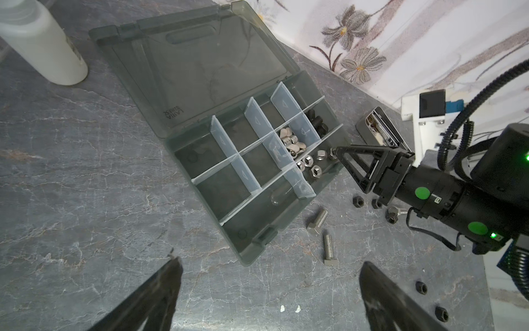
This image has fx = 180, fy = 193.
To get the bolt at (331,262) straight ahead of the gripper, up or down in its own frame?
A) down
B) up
A
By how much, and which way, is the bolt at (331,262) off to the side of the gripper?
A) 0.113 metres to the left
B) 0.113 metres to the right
B
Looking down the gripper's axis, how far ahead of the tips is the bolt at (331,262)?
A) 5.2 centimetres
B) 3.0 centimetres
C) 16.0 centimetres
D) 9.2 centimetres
C
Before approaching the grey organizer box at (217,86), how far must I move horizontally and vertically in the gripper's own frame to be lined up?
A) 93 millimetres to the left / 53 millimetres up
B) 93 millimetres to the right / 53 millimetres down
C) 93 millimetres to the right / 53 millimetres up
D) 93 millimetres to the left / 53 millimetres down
A
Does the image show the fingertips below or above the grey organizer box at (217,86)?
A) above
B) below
B
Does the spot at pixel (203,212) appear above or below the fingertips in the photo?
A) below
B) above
B
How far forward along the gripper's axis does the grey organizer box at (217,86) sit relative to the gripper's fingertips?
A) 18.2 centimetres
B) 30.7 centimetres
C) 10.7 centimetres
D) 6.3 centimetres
B
